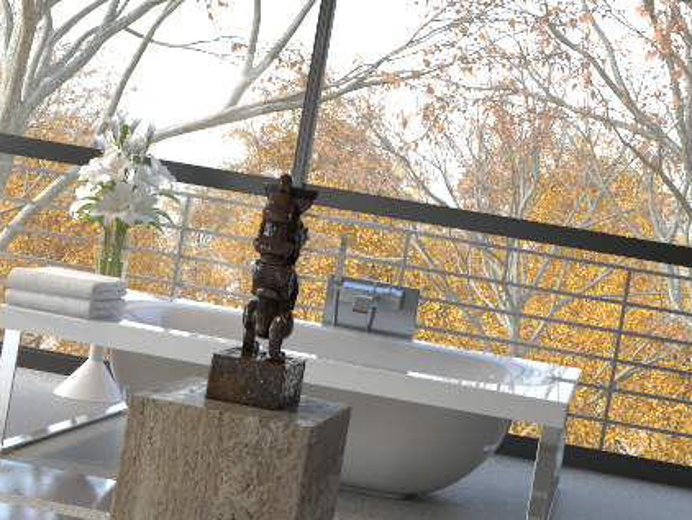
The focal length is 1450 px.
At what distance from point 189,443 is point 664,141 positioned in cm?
1787

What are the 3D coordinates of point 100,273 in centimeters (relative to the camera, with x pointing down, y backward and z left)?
(5, -650, 106)

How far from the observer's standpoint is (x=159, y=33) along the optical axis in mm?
9019

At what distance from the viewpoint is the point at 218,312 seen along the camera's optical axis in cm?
614

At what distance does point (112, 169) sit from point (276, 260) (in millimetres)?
4191

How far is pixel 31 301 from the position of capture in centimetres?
505

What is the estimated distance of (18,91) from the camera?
64.5 feet

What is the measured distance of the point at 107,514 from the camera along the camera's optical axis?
4.48 metres

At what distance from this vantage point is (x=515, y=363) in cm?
585

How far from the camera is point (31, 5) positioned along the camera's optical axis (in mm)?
19543

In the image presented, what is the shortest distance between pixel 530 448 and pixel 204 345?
223 cm

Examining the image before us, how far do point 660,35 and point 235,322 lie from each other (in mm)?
10663

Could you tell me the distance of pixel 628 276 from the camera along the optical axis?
987cm

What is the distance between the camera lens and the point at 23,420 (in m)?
5.78

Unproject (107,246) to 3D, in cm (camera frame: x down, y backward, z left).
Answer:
(-6, -649, 103)

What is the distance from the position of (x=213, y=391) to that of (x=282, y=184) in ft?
1.14

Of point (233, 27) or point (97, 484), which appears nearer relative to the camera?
point (97, 484)

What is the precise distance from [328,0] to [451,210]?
1137mm

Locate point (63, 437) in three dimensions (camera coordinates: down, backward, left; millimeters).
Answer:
(653, -5569, 1040)
